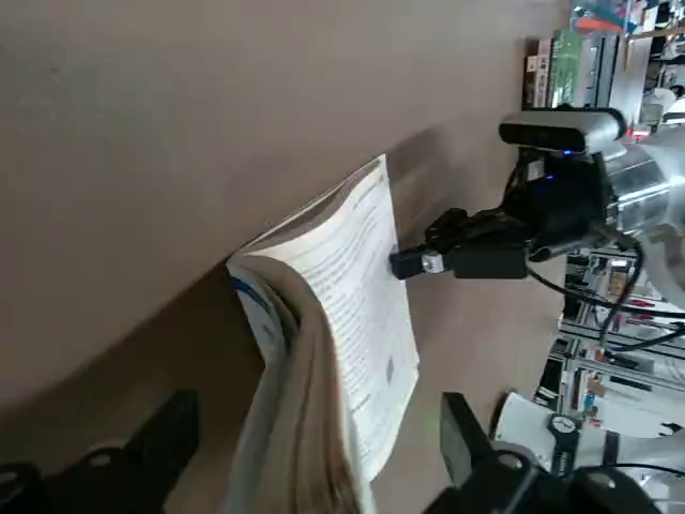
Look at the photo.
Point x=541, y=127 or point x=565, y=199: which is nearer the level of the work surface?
point x=541, y=127

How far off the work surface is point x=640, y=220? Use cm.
approximately 18.2 cm

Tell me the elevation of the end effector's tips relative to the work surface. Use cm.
approximately 9.5 cm

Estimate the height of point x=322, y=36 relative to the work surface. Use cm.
approximately 0.0 cm

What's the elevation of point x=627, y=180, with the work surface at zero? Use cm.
approximately 16.8 cm

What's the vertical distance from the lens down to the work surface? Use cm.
approximately 18.4 cm

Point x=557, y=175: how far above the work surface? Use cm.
approximately 11.5 cm

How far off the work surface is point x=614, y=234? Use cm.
approximately 16.6 cm

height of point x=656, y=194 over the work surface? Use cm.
approximately 19.0 cm

